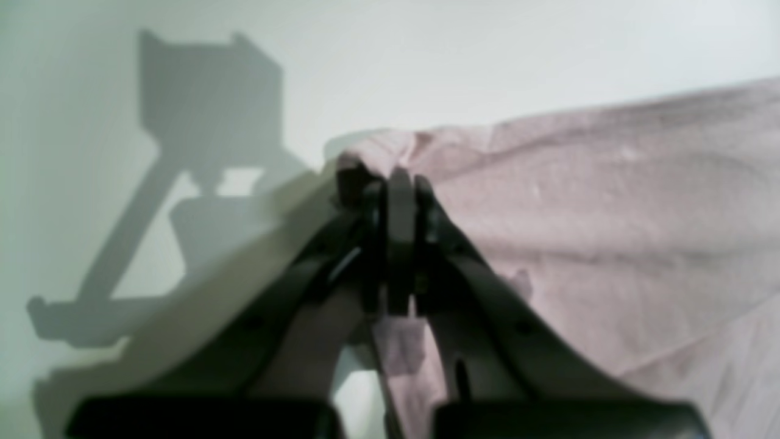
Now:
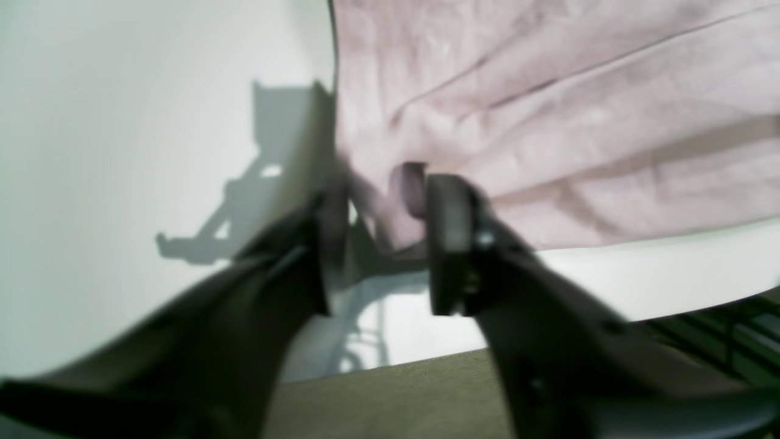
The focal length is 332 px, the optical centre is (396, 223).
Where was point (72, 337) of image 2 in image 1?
out of view
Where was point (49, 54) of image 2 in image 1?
out of view
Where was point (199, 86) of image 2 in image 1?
out of view
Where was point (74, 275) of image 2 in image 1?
out of view
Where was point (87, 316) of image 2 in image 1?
out of view
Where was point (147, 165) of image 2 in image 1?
out of view
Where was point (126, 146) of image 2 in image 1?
out of view
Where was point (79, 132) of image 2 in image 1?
out of view
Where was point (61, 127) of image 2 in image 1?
out of view
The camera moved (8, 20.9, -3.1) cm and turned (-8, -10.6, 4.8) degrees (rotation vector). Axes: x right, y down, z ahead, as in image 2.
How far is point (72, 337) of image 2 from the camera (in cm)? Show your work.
In image 1: out of view, so can't triangulate
Depth: about 20.7 cm
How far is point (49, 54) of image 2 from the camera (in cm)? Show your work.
In image 1: out of view, so can't triangulate
Depth: about 18.2 cm
